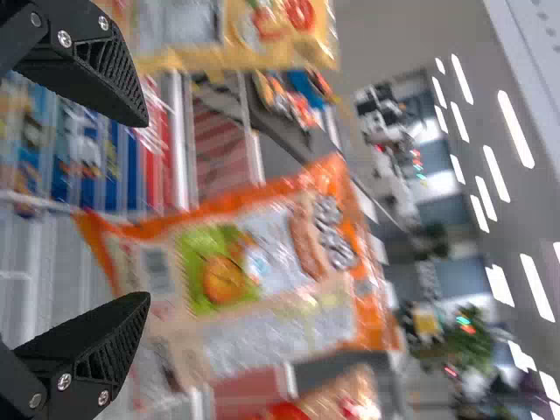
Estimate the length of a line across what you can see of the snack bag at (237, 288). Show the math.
Real span ≈ 12.5 cm
Edge pixels: (216, 199), (256, 367)
Apparent span = √((256 - 216)² + (367 - 199)²) = 173 px
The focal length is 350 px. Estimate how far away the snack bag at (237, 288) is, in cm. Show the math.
Depth = focal length × real span / apparent span = 350 × 12.5 / 173 = 25.3 cm
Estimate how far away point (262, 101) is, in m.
1.165
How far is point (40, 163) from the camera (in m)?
0.341
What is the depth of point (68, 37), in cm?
10.0
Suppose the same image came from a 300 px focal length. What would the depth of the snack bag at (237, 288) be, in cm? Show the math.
Depth = focal length × real span / apparent span = 300 × 12.5 / 173 = 21.7 cm
